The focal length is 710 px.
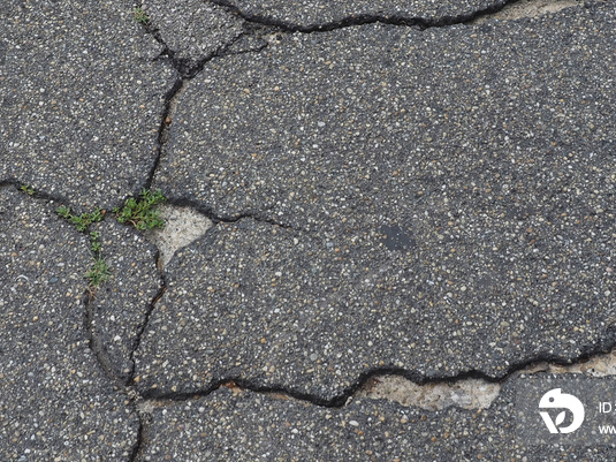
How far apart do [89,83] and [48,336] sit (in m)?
1.17

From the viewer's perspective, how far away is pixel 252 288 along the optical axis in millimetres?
2697

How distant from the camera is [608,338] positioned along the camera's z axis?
251 centimetres

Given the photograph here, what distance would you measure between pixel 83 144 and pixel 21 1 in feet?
3.17

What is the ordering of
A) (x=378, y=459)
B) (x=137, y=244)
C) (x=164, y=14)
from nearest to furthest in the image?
(x=378, y=459) → (x=137, y=244) → (x=164, y=14)

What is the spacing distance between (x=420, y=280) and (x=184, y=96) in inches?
52.5

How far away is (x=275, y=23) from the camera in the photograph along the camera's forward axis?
328 cm

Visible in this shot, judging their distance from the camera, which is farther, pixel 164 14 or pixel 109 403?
pixel 164 14

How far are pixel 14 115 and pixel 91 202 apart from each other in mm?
612

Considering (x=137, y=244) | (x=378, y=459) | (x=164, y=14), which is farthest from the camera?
(x=164, y=14)

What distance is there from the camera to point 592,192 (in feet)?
9.09

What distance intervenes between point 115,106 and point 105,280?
82 cm

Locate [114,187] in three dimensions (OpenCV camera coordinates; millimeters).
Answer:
(-791, -180, 2947)

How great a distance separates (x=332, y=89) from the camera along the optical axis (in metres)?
3.10

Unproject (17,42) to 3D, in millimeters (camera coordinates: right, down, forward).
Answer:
(-1355, -883, 3360)

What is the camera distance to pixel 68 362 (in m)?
2.63

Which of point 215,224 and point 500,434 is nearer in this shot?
point 500,434

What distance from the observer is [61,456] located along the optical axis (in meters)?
2.47

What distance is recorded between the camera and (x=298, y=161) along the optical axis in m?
2.95

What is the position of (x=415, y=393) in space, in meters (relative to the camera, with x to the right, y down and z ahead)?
(0.38, 0.57, 2.52)

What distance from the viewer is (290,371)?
2548 millimetres

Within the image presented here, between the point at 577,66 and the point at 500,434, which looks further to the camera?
the point at 577,66

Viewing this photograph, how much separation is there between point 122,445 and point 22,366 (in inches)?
19.2
